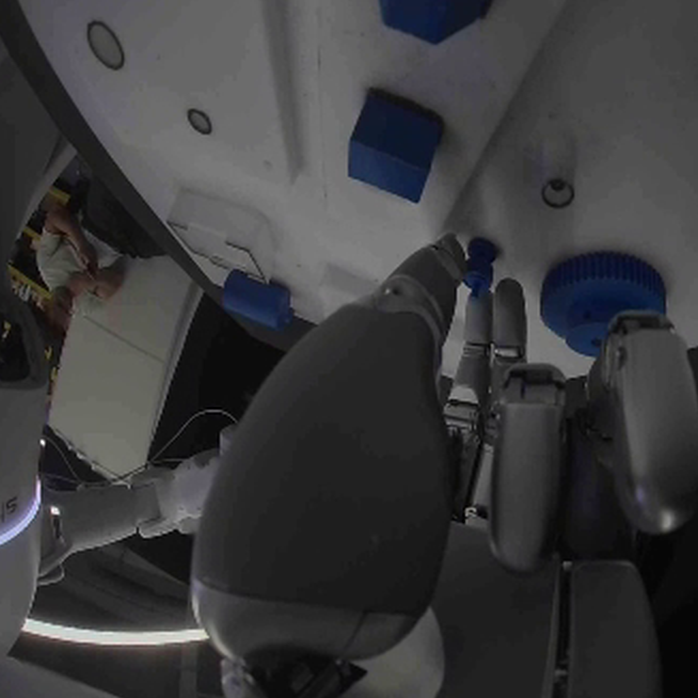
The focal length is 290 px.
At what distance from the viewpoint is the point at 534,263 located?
112 mm

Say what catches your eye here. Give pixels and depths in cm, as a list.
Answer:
- tiny blue peg (481, 255): 11.4 cm
- blue gear (607, 293): 8.5 cm

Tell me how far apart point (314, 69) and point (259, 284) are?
7.69 inches

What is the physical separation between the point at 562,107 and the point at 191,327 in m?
1.72

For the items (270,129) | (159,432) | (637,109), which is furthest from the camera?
(159,432)

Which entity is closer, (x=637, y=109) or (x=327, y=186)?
(x=637, y=109)

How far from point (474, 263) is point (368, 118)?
72mm

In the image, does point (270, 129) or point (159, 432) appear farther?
point (159, 432)

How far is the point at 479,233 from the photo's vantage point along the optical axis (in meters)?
0.11

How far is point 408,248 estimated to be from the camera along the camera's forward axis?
140 millimetres

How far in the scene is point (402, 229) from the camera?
118 millimetres

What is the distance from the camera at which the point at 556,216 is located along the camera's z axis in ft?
0.28

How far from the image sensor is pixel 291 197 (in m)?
0.14

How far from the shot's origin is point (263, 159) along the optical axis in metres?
0.11

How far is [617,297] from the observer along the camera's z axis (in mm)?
82

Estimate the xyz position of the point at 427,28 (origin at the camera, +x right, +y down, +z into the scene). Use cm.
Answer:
(1.1, -4.3, 3.6)

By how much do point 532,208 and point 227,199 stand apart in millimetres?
167

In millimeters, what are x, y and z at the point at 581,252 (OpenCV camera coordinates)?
(95, -33, 91)
